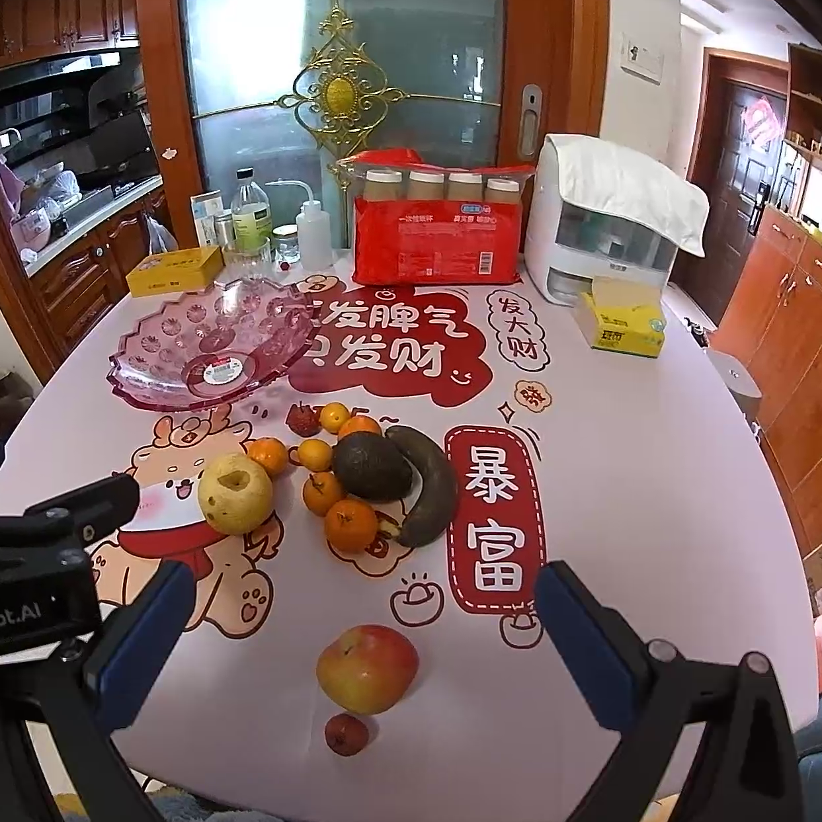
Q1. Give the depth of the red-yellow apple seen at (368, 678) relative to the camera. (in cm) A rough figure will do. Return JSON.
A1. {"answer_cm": 23}

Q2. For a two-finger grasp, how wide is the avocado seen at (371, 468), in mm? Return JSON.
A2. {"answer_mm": 75}

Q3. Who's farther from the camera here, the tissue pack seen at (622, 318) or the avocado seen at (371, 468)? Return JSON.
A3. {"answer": "tissue pack"}

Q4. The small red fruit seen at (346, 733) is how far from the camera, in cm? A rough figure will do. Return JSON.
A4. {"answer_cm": 23}

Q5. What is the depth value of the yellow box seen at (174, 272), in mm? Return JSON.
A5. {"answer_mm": 645}

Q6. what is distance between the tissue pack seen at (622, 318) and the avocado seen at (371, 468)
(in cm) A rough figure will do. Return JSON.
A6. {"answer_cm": 47}

